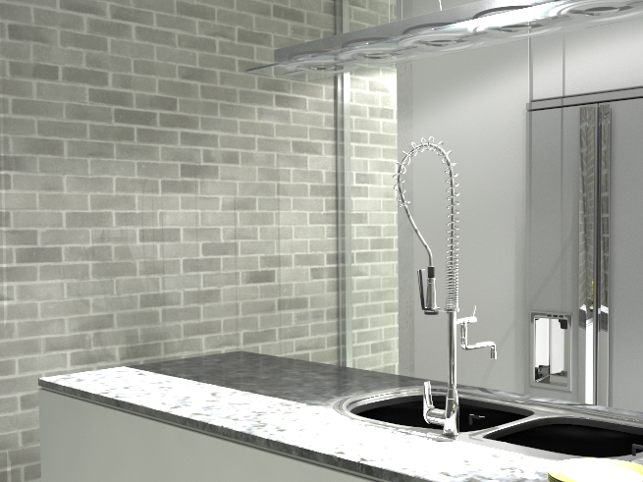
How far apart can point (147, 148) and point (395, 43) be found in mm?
2332

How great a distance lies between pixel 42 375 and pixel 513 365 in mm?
2248

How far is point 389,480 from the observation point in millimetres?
1844

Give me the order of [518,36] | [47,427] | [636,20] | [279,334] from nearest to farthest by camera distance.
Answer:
[518,36] < [47,427] < [636,20] < [279,334]

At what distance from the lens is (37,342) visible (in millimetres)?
4212

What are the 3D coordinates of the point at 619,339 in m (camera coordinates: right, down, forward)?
(1.19, 0.39, 3.44)

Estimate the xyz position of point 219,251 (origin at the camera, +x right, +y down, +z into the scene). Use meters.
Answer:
(-0.58, 0.06, 4.95)

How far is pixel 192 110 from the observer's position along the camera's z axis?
483cm

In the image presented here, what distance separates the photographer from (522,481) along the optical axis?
1.74 m

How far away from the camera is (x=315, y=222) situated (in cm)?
547

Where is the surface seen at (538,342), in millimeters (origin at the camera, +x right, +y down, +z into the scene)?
(941, 439, 3746)

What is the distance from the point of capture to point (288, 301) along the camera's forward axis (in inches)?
209

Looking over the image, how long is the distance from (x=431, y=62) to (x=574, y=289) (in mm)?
1312

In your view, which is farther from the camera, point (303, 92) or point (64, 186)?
point (303, 92)

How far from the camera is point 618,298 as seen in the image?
3.44 meters

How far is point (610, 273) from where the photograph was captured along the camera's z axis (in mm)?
3472

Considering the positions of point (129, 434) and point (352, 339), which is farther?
point (352, 339)

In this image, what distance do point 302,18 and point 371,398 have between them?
130 inches

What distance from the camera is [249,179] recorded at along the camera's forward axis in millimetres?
5107

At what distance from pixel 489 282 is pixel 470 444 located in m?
1.97

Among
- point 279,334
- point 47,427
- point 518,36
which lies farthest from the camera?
point 279,334

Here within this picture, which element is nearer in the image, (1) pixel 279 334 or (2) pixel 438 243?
(2) pixel 438 243

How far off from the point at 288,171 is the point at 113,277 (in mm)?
1338
